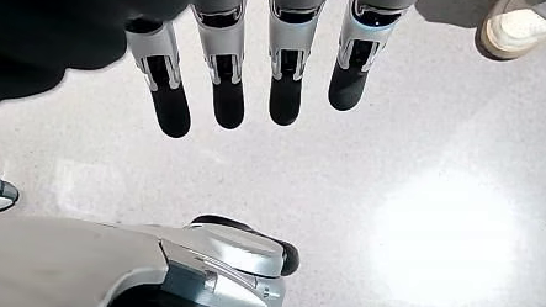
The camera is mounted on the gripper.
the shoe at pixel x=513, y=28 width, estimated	9.0 centimetres
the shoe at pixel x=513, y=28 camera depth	58.0 centimetres
